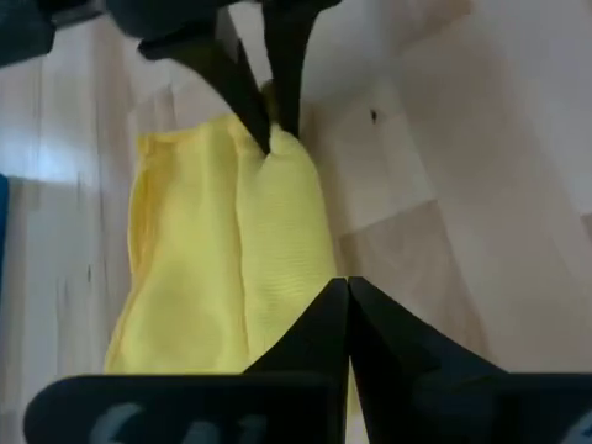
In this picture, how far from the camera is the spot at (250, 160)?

~20.9 centimeters

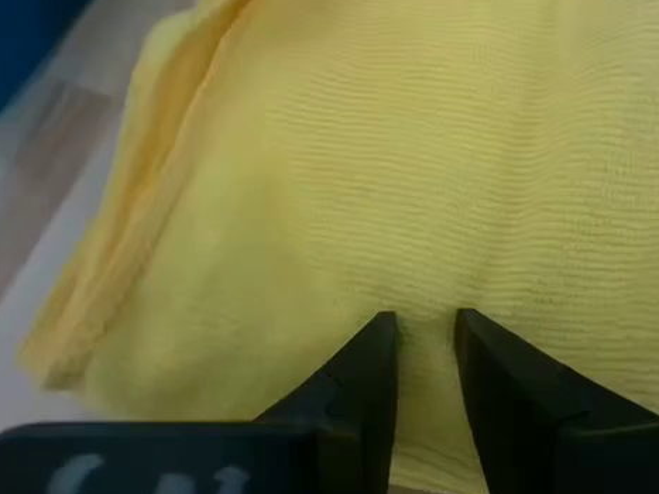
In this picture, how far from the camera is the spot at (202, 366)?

~12.3 centimeters

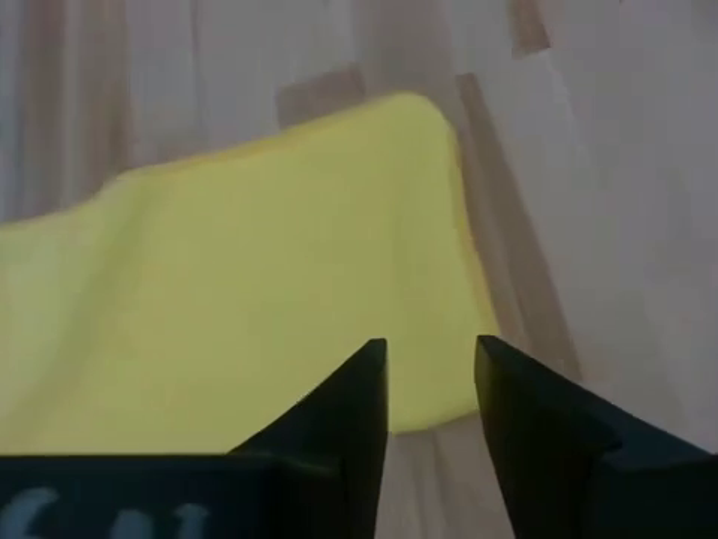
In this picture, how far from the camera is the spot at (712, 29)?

~19.7 centimeters

